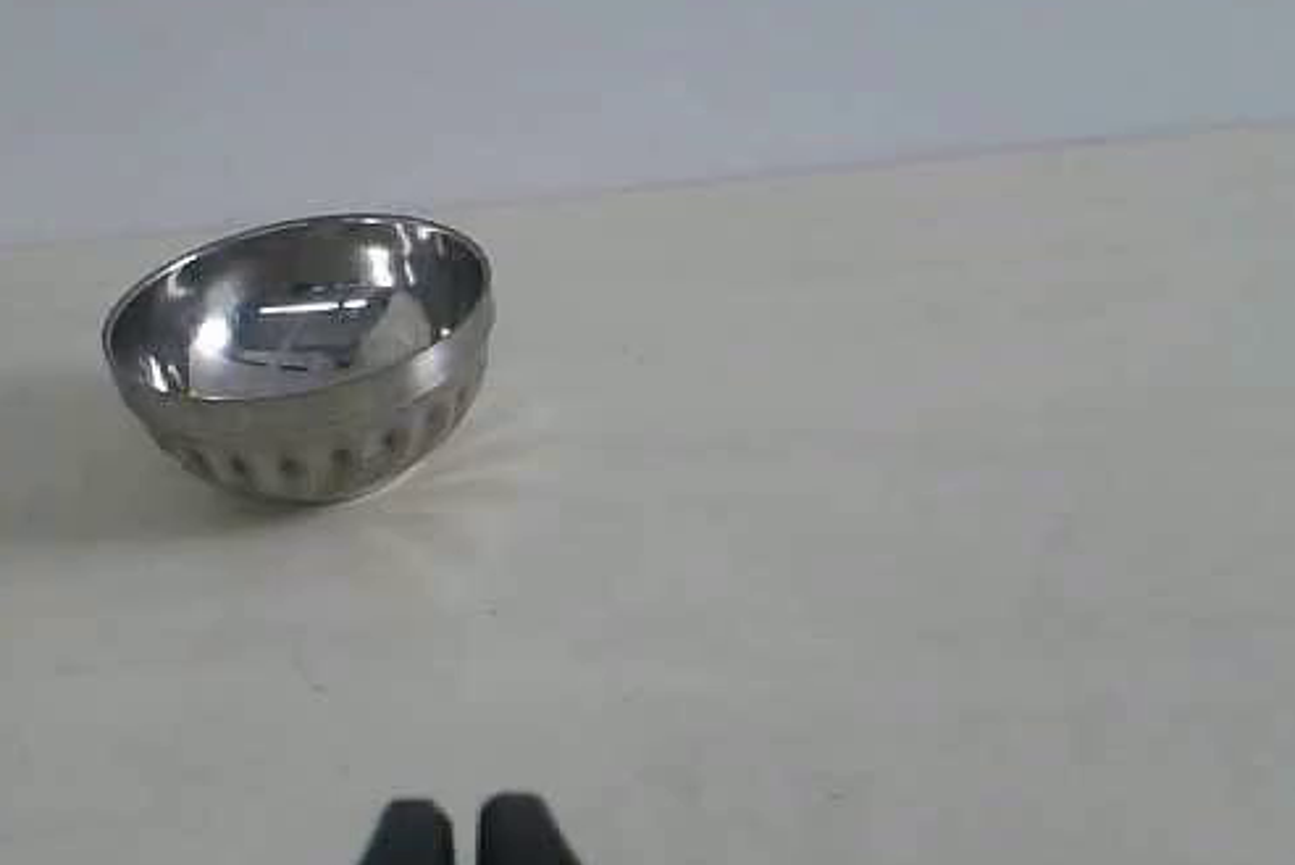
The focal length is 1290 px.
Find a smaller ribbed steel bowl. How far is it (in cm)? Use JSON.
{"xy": [306, 353], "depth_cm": 48.0}
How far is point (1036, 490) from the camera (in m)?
0.421
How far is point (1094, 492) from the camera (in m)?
0.416
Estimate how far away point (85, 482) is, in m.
0.495
